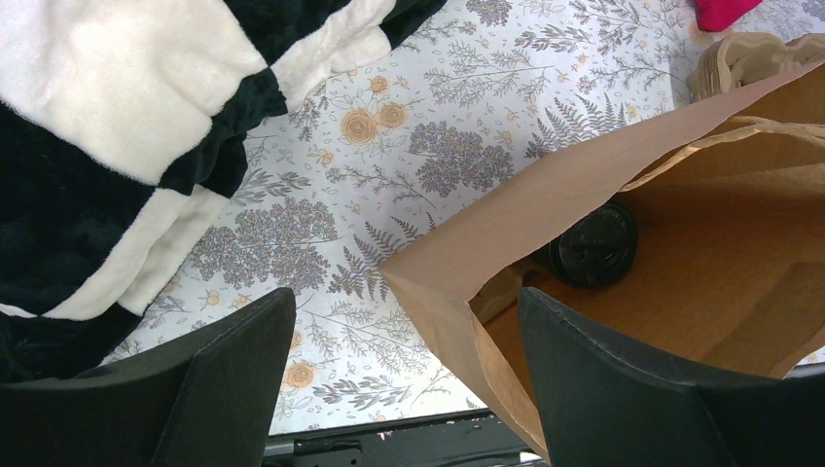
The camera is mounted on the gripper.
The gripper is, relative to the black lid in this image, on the left.
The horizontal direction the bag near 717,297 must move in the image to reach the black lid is left.
